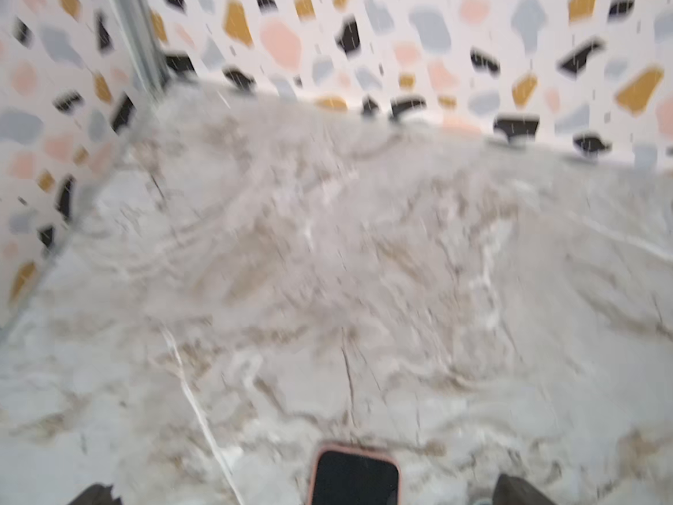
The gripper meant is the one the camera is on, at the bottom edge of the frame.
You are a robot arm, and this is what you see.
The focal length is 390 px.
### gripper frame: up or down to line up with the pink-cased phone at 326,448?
It's down.

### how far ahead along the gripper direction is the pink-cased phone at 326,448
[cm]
17.3 cm along the approach axis.

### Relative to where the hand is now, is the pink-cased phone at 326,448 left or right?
Looks like right.

